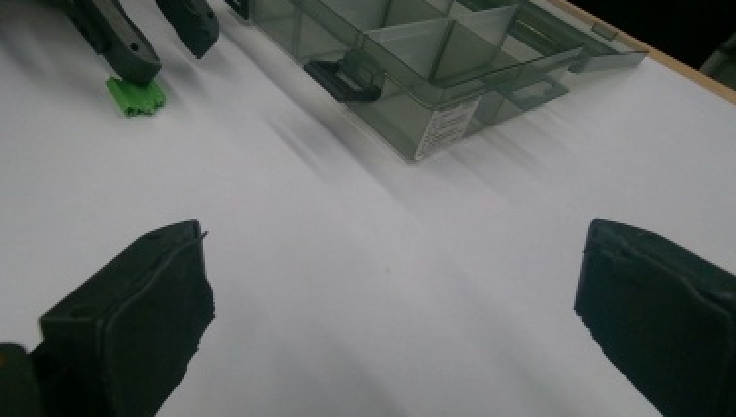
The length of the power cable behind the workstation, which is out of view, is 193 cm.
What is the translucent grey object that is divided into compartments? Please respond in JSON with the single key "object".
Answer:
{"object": "compartment box"}
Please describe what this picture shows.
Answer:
The picture shows a white work surface viewed between two dark gripper fingers, with a transparent divided container and a small green object near another dark gripper in the background.
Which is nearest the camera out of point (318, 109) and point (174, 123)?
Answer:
point (174, 123)
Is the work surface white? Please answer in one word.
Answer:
Yes
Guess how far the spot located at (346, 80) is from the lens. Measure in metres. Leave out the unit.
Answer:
0.197
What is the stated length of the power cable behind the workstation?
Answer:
The power cable is 193 cm long.
